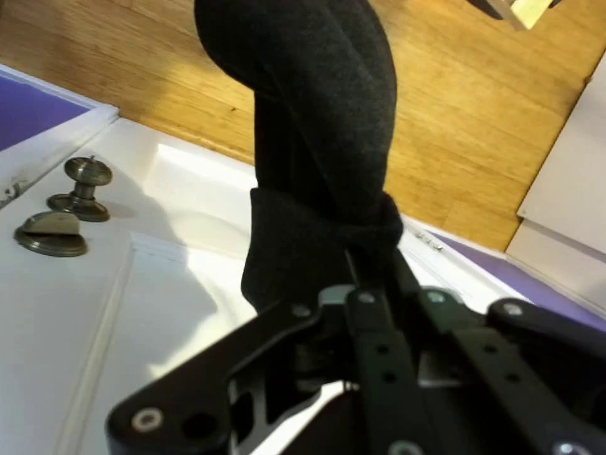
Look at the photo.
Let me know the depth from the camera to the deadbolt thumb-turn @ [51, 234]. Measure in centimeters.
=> 44 centimeters
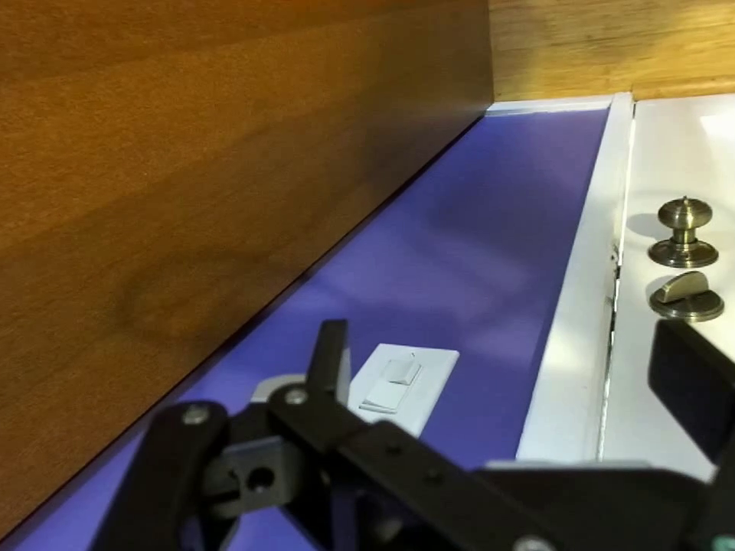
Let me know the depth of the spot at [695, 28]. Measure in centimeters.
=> 122 centimeters
